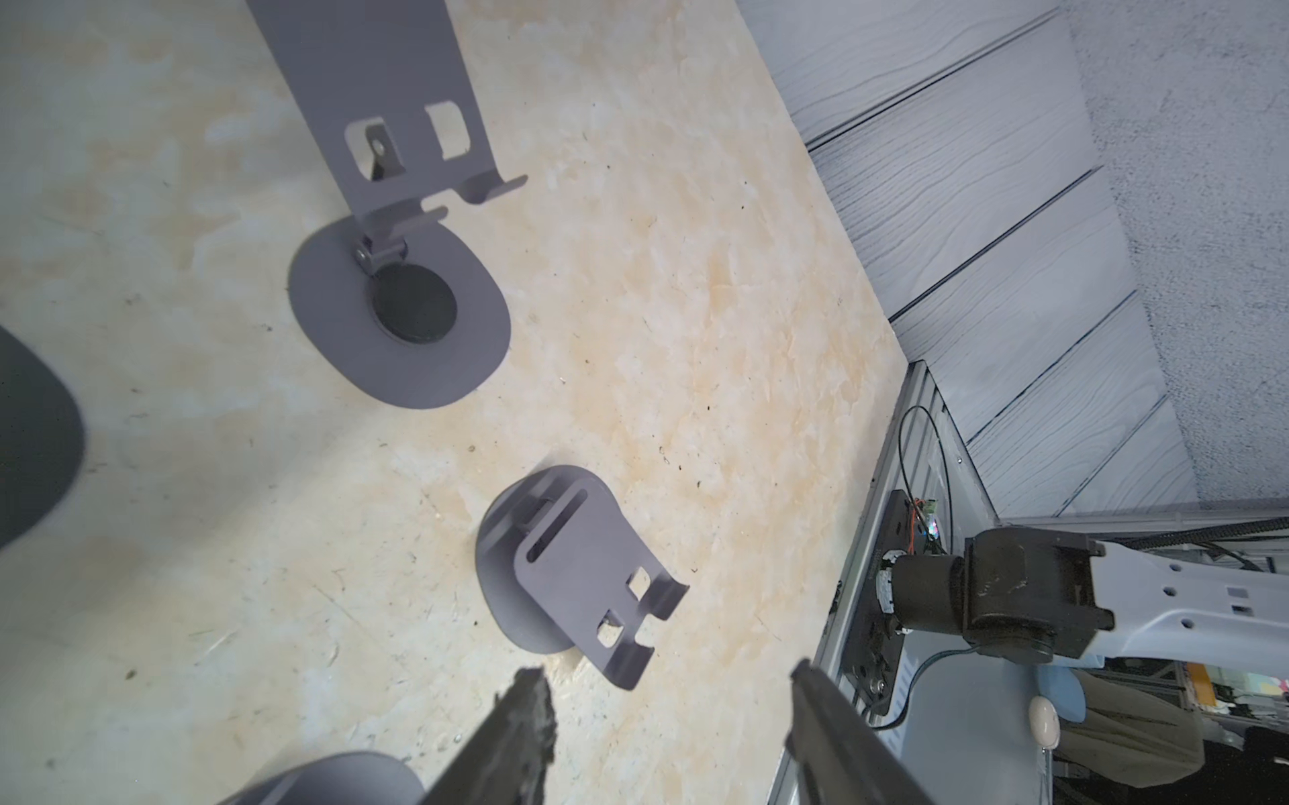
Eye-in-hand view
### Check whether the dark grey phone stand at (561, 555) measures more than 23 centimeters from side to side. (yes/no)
no

